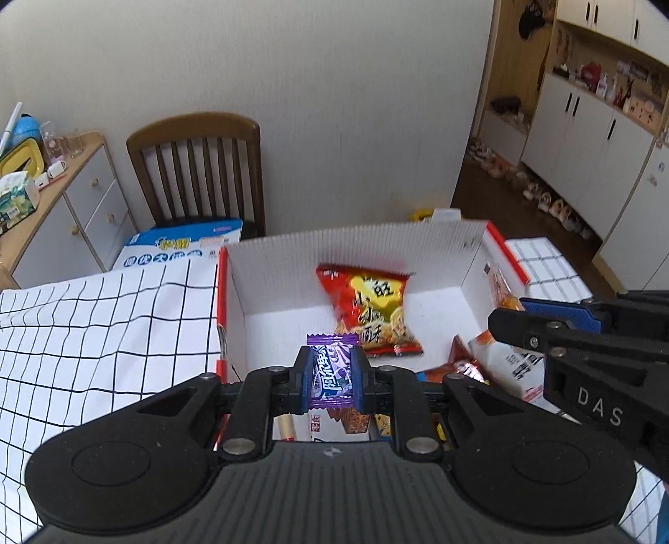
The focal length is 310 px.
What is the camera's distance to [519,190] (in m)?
2.018

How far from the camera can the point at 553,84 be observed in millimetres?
1432

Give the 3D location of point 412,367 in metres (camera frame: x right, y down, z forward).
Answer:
(0.084, 0.091, 0.307)

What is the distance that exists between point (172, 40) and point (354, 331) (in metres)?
0.888

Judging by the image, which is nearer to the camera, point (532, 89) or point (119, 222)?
point (119, 222)

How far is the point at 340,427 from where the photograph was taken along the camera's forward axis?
238mm

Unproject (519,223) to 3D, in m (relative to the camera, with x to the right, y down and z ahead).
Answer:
(1.231, -0.362, 1.757)

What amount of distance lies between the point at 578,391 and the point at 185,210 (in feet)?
3.633

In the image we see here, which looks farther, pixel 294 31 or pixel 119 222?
pixel 119 222

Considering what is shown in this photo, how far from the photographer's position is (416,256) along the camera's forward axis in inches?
12.76

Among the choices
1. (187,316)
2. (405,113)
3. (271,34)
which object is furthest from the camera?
(405,113)

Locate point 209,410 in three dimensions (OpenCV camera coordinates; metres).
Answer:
(-0.033, 0.036, 0.076)

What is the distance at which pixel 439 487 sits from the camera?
0.047m

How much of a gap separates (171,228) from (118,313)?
669 mm

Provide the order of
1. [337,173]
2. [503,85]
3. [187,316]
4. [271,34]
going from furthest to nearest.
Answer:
[503,85] > [337,173] > [271,34] > [187,316]

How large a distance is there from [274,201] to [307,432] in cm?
93.9

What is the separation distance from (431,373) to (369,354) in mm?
65

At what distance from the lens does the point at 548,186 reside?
6.084 ft

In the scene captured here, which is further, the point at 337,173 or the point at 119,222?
the point at 337,173

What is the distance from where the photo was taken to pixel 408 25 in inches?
26.89

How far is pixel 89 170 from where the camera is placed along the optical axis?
0.655m

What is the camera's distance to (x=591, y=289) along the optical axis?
1.377 metres

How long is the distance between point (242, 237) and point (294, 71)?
1.702ft
